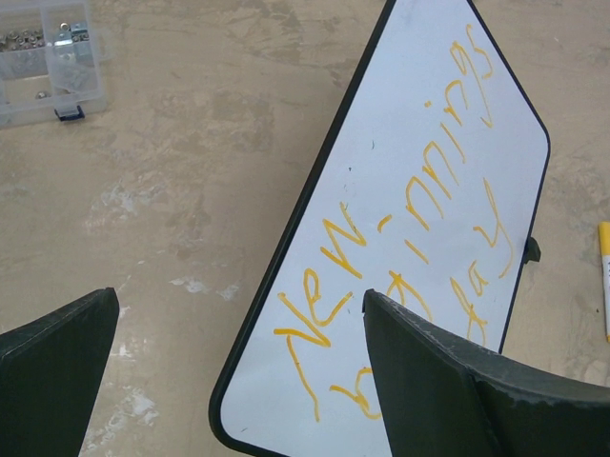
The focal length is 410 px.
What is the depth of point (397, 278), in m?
0.312
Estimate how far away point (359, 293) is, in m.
0.288
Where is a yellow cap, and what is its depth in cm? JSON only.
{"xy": [605, 228], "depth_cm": 48.5}
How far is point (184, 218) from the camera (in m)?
0.439
